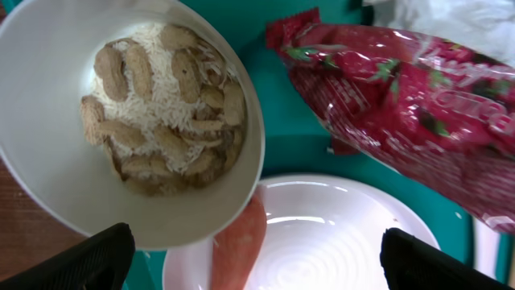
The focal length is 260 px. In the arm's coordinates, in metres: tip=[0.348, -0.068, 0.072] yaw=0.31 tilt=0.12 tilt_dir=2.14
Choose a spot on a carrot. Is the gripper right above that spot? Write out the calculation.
Carrot: pixel (238, 241)
Where the gripper would land: (258, 197)
Gap right in the picture ~ -0.011 m
Gap up in the picture ~ -0.034 m
Picture right, in the arm's axes = (cos(yaw), sin(yaw)) = (cos(0.31), sin(0.31)) = (0.952, 0.305)
Picture up, in the arm's axes = (-sin(yaw), cos(yaw)) = (-0.305, 0.952)
Move = gap right * picture right + gap up * picture up = -0.011 * (0.952, 0.305) + (-0.034) * (-0.305, 0.952) = (0.000, -0.036) m
Goal = tip + move = (0.348, -0.068) + (0.000, -0.036) = (0.348, -0.104) m
Length of the move = sqrt(0.000**2 + (-0.036)**2) = 0.036 m
Lined up (within 0.02 m)? 0.036 >= 0.02, so no
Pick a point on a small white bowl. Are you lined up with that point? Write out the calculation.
Small white bowl: pixel (54, 31)
Where the gripper would land: (258, 197)
Gap right in the picture ~ -0.082 m
Gap up in the picture ~ 0.071 m
Picture right, in the arm's axes = (cos(yaw), sin(yaw)) = (cos(0.31), sin(0.31)) = (0.952, 0.305)
Picture up, in the arm's axes = (-sin(yaw), cos(yaw)) = (-0.305, 0.952)
Move = gap right * picture right + gap up * picture up = -0.082 * (0.952, 0.305) + 0.071 * (-0.305, 0.952) = (-0.100, 0.043) m
Goal = tip + move = (0.348, -0.068) + (-0.100, 0.043) = (0.248, -0.025) m
Length of the move = sqrt((-0.100)**2 + 0.043**2) = 0.109 m
Lined up (within 0.02 m)? 0.109 >= 0.02, so no
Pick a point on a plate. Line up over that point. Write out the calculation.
Plate: pixel (331, 214)
Where the gripper would land: (258, 197)
Gap right in the picture ~ 0.048 m
Gap up in the picture ~ -0.036 m
Picture right, in the arm's axes = (cos(yaw), sin(yaw)) = (cos(0.31), sin(0.31)) = (0.952, 0.305)
Picture up, in the arm's axes = (-sin(yaw), cos(yaw)) = (-0.305, 0.952)
Move = gap right * picture right + gap up * picture up = 0.048 * (0.952, 0.305) + (-0.036) * (-0.305, 0.952) = (0.057, -0.020) m
Goal = tip + move = (0.348, -0.068) + (0.057, -0.020) = (0.405, -0.088) m
Length of the move = sqrt(0.057**2 + (-0.020)**2) = 0.060 m
Lined up to begin with (within 0.02 m)? 0.060 >= 0.02, so no
